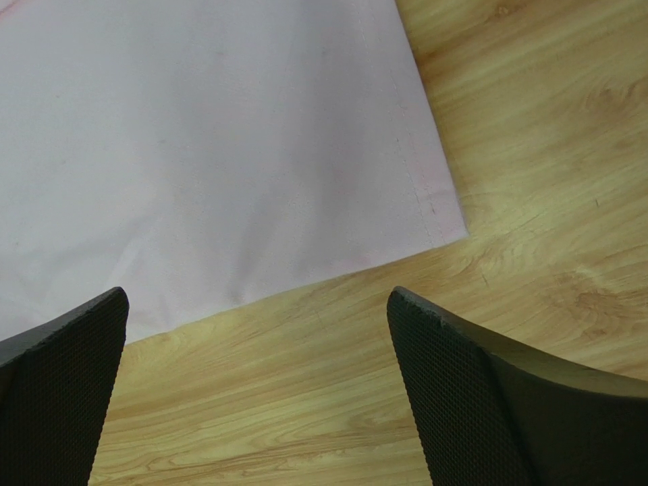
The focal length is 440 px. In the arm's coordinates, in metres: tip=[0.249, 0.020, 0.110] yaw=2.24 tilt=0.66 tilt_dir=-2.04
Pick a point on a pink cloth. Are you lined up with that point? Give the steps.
Pink cloth: at (175, 150)
Going straight down, the gripper lands at: (318, 223)
Gap right in the image ~ -0.086 m
Gap up in the image ~ 0.038 m
Image right, in the arm's axes = (cos(yaw), sin(yaw)) = (cos(2.24), sin(2.24)) = (-0.620, 0.784)
Image up, in the arm's axes = (-sin(yaw), cos(yaw)) = (-0.784, -0.620)
Move = gap right * image right + gap up * image up = -0.086 * (-0.620, 0.784) + 0.038 * (-0.784, -0.620) = (0.024, -0.091) m
New position = tip + move = (0.249, 0.020) + (0.024, -0.091) = (0.273, -0.071) m
Distance to move = sqrt(0.024**2 + (-0.091)**2) = 0.094 m
Lined up (within 0.02 m)? 0.094 >= 0.02, so no
